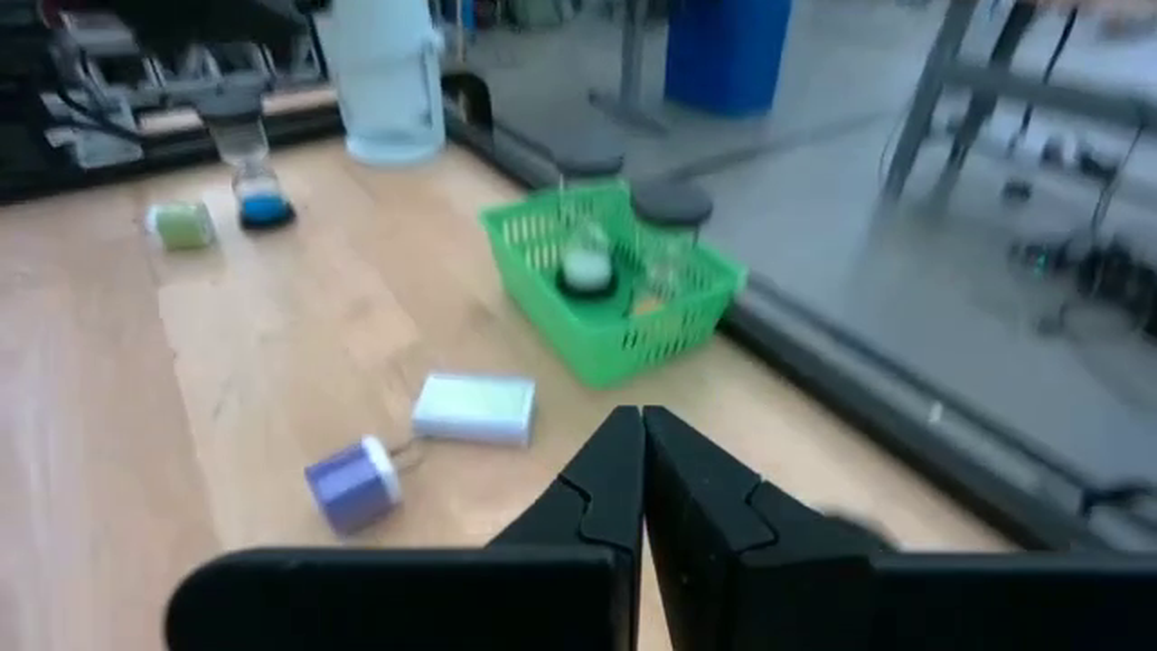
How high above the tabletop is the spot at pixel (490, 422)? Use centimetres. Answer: 1.6
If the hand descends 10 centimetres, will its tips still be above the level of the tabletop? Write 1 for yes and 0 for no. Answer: 1
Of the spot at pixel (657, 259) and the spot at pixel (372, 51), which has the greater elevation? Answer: spot at pixel (372, 51)
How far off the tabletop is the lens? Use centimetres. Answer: 25.0
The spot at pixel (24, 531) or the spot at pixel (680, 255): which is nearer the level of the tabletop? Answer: spot at pixel (24, 531)
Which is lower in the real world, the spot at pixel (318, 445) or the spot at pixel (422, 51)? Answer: spot at pixel (318, 445)
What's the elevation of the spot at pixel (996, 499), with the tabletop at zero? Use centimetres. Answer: 1.5
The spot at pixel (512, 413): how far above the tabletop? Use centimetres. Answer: 1.6
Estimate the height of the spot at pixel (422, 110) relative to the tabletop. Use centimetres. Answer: 4.8
